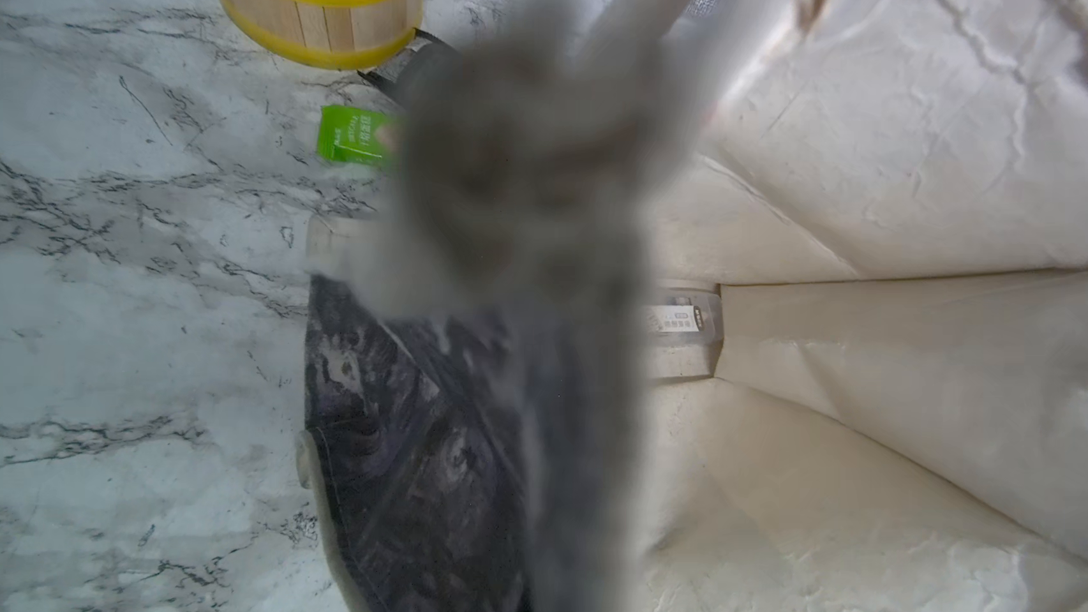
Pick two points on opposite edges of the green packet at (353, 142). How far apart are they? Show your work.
Physical size ≈ 4.2 cm
Opposite edges: (351, 162), (357, 108)
Size in the image = √((357 − 351)² + (162 − 108)²) = 54 px
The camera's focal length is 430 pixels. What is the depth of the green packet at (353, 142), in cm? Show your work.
Depth = focal length × physical size ÷ size in the image = 430 × 4.2 ÷ 54 = 33.4 cm
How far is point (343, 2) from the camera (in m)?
0.309
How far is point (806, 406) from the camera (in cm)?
28.2
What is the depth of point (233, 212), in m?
0.294
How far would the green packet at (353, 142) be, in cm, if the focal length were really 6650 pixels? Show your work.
Depth = focal length × physical size ÷ size in the image = 6650 × 4.2 ÷ 54 = 517.2 cm
